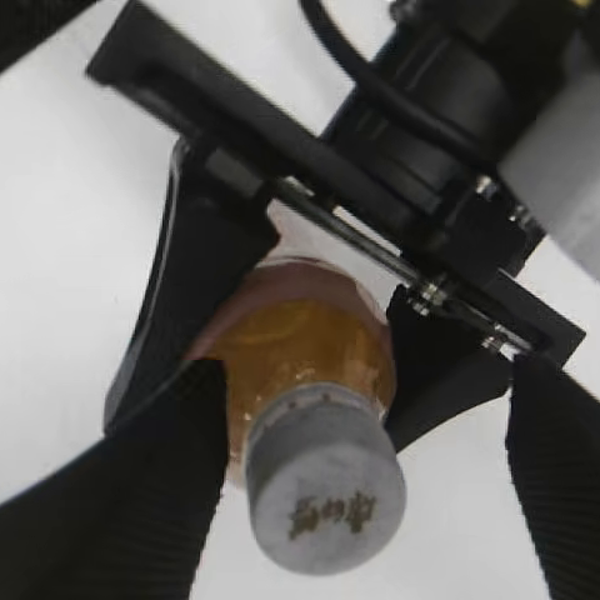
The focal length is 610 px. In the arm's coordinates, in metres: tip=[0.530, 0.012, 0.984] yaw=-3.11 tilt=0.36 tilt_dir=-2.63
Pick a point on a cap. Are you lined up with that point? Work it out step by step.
Cap: pixel (326, 483)
Where the gripper would land: (373, 405)
Offset right in the image ~ -0.014 m
Offset up in the image ~ -0.004 m
Image right, in the arm's axes = (cos(yaw), sin(yaw)) = (cos(-3.11), sin(-3.11)) = (-1.000, -0.032)
Image up, in the arm's axes = (-sin(yaw), cos(yaw)) = (0.032, -1.000)
Move = offset right * image right + offset up * image up = -0.014 * (-1.000, -0.032) + (-0.004) * (0.032, -1.000) = (0.014, 0.004) m
Target = tip + move = (0.530, 0.012) + (0.014, 0.004) = (0.544, 0.016) m
Distance to move = sqrt(0.014**2 + 0.004**2) = 0.015 m
Lined up (within 0.02 m)? 0.015 < 0.02, so yes
